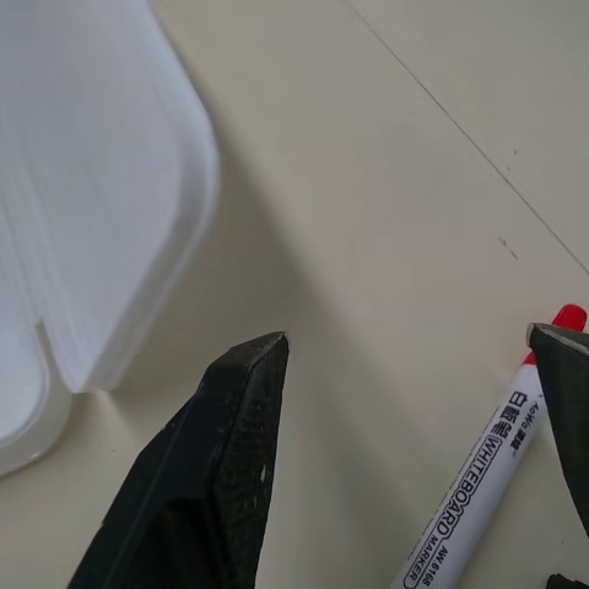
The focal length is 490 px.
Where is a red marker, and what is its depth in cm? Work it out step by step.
Pixel: (488, 473)
Endpoints: (460, 470), (503, 495)
Apparent size = sqrt((503 - 460)^2 + (495 - 470)^2) = 50 px
Physical size: about 1.4 cm
Distance from the camera = focal length * physical size / apparent size = 490 * 1.4 / 50 = 13.7 cm
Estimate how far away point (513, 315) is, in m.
0.19
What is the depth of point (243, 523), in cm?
7.0
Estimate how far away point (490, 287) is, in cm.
19.1
